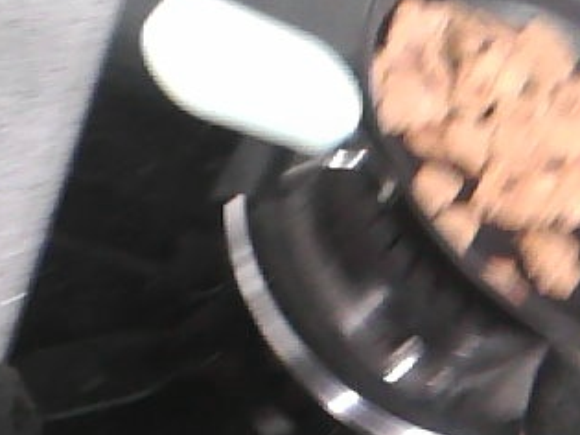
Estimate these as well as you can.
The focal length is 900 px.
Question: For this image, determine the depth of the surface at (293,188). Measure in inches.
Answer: Roughly 12.8 inches.

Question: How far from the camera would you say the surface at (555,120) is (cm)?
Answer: Looks like 31.6 centimeters.

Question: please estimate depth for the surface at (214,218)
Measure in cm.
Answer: The depth is 33.2 centimeters.

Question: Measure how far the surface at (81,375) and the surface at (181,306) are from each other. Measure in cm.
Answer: It's about 4.2 centimeters.

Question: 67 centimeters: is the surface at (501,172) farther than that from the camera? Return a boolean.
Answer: False

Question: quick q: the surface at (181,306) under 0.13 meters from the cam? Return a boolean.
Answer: False

